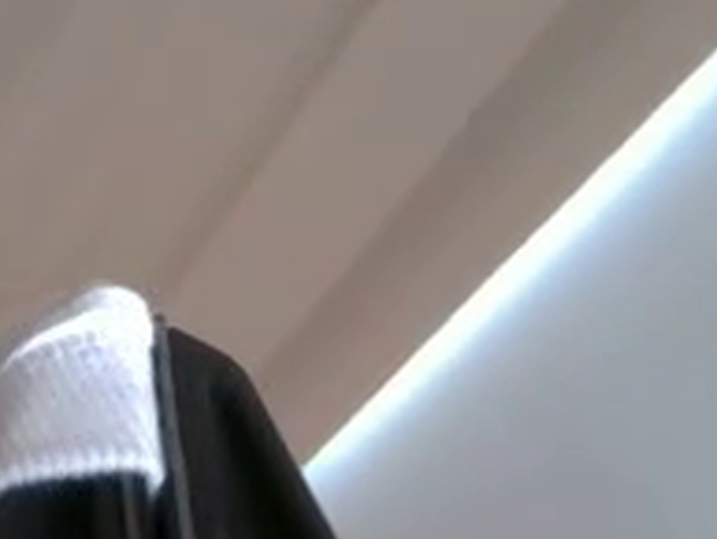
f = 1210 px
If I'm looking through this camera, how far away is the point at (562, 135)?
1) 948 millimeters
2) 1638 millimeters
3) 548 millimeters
1
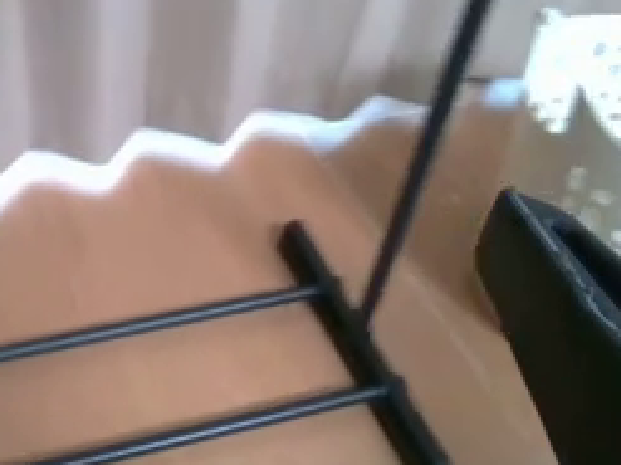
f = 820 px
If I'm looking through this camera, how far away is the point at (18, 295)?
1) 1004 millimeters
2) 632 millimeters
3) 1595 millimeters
1
